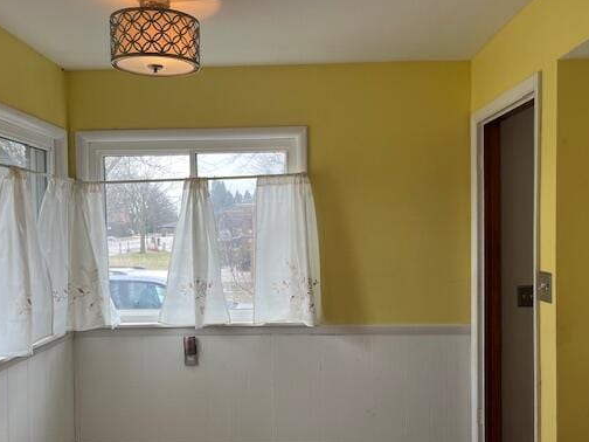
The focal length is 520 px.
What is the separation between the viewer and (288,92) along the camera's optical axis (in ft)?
10.3

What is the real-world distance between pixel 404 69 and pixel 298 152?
78 cm

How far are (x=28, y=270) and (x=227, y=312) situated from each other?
3.62ft

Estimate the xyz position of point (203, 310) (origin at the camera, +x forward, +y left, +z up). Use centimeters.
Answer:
(302, 53, -52)

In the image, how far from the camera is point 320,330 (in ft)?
10.2

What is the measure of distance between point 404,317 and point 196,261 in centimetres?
127

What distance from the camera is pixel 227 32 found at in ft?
8.49

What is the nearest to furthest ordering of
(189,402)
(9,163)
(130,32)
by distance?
(130,32), (9,163), (189,402)

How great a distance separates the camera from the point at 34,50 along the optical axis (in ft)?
9.06

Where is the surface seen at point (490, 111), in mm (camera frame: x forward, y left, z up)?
(2810, -1018, 568)

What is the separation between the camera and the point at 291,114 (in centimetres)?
314

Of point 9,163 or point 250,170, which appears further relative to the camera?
point 250,170

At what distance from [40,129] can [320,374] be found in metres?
2.12

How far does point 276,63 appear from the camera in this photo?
122 inches

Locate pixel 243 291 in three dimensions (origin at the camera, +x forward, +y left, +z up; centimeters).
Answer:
(317, 31, -43)

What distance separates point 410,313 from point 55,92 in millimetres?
2442

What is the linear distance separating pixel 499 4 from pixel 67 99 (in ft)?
7.87

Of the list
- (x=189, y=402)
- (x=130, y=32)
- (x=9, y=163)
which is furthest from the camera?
(x=189, y=402)

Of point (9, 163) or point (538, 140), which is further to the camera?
point (9, 163)

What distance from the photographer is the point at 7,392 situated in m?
2.42

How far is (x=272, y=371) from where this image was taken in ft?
10.3

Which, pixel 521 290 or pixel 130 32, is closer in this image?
pixel 130 32

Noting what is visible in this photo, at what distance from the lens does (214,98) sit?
3138mm
